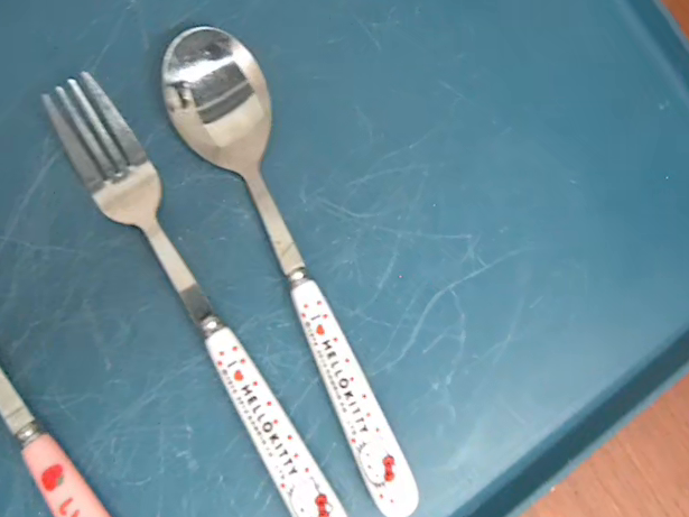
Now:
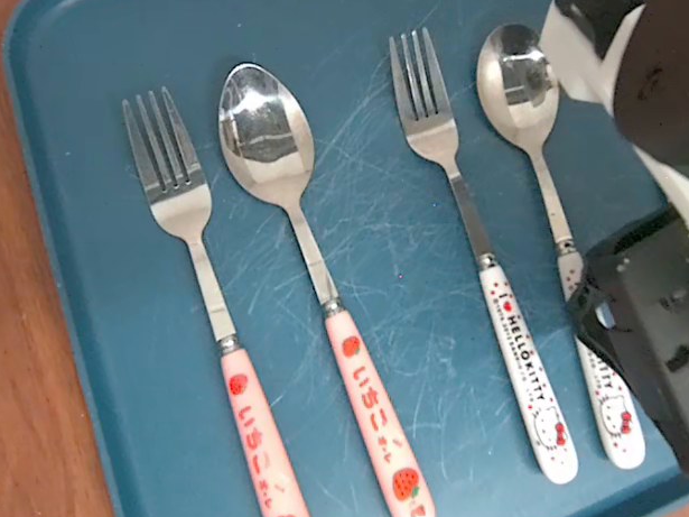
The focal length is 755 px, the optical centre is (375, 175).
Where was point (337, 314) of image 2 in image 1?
[35, 441]
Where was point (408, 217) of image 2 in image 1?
[113, 297]
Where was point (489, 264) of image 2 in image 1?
[213, 328]
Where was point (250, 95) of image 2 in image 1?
out of view
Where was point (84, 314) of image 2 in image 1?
out of view
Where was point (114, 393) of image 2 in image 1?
out of view
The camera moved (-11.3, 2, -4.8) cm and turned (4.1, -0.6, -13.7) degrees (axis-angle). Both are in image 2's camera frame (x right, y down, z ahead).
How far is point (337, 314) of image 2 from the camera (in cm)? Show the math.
Match in image 1: (35, 441)
Lens distortion: small, but non-square pixels can throw off triangulation
Depth by eye ~ 29.4 cm
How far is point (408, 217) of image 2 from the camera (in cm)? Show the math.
Match in image 1: (113, 297)
Lens distortion: small, but non-square pixels can throw off triangulation
Depth by eye ~ 31.7 cm
